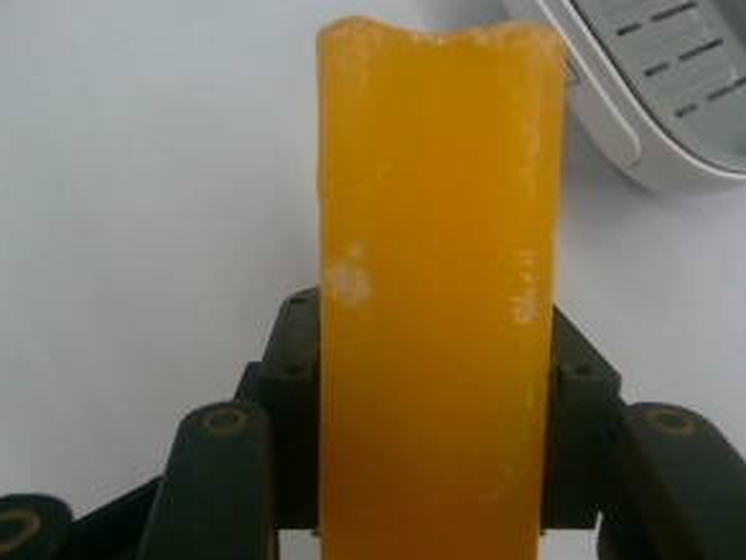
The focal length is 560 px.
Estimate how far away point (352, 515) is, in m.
0.075
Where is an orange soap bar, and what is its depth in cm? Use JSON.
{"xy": [439, 103], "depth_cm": 6.7}
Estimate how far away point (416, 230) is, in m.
0.069
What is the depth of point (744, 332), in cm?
20.5
